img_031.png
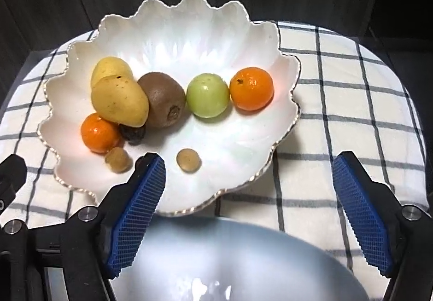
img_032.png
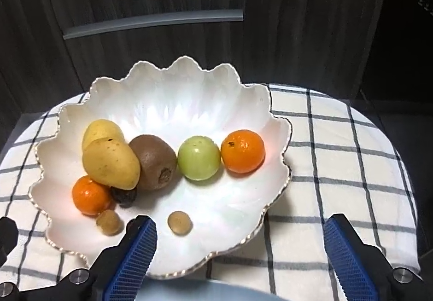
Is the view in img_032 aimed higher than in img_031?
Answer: yes
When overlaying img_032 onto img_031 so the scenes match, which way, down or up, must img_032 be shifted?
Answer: up
